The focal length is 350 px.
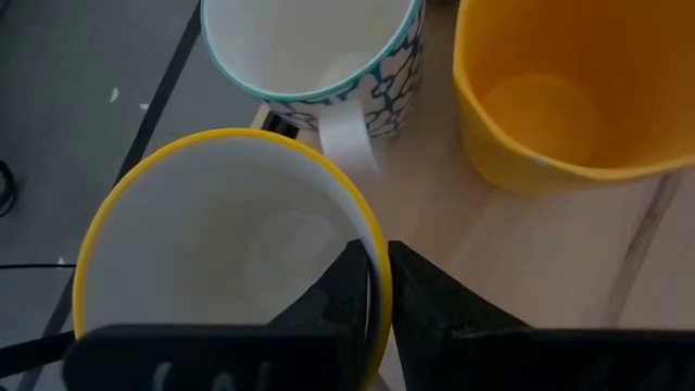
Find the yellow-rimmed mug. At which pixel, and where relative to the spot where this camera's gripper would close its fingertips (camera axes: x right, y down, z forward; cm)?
[217,261], offset (-6.2, 0.5, 2.7)

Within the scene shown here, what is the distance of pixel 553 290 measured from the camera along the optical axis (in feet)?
0.59

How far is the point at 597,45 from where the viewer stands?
153mm

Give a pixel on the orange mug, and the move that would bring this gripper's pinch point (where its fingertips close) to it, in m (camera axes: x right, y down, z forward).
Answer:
(576, 98), offset (0.111, -0.073, 0.076)

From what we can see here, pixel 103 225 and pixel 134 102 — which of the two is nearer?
pixel 103 225

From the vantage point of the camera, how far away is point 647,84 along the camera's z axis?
142mm

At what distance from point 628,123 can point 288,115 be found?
152 millimetres

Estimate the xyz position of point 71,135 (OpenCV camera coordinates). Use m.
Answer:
(-1.186, -0.272, 1.479)

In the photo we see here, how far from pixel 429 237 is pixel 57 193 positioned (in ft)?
5.88

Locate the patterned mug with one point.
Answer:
(315,54)

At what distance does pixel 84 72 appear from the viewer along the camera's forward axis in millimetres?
1505

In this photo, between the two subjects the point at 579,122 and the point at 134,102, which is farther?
the point at 134,102

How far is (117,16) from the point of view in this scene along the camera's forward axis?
149.7 cm

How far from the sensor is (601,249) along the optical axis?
0.583ft

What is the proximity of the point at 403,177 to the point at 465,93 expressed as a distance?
10.1cm

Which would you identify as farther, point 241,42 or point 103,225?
point 241,42

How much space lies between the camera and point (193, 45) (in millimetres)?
1375

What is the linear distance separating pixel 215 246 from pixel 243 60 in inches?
2.74

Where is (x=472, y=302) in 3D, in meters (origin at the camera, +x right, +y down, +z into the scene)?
(0.024, 0.020, 0.068)

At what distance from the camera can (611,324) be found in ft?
0.69
